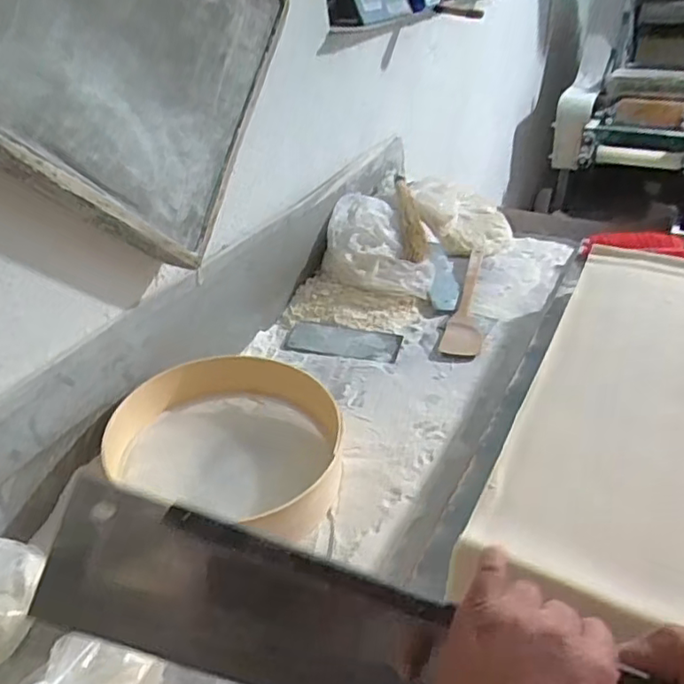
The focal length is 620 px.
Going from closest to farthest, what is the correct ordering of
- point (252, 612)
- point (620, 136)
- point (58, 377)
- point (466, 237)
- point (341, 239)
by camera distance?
point (252, 612), point (58, 377), point (341, 239), point (466, 237), point (620, 136)

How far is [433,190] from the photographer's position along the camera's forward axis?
4.622 ft

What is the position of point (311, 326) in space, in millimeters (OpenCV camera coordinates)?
(-58, -29, 1170)

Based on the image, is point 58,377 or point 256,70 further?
point 256,70

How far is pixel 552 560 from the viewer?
1.905 feet

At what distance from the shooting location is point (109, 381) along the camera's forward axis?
835 millimetres

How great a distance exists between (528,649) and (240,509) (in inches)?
21.94

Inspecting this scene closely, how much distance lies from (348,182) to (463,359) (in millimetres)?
498

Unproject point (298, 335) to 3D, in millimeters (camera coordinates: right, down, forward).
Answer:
(-81, -12, 1151)

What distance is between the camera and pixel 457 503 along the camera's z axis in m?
0.777

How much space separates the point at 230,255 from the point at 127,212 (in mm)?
329

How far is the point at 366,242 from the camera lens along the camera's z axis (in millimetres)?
1241

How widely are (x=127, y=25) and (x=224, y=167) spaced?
240 mm

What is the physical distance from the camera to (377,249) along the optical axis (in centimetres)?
123.2

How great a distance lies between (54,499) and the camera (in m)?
0.825

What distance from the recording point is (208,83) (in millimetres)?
796

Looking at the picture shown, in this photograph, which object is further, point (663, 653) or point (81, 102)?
point (81, 102)

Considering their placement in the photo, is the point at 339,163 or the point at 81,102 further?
the point at 339,163

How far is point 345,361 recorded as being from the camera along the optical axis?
109.6 centimetres

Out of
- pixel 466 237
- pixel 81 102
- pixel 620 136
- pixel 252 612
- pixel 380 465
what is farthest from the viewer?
pixel 620 136

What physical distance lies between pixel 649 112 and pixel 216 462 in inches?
93.64

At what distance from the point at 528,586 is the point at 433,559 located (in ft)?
1.307

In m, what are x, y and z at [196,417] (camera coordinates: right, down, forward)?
(-0.222, 0.116, 0.947)
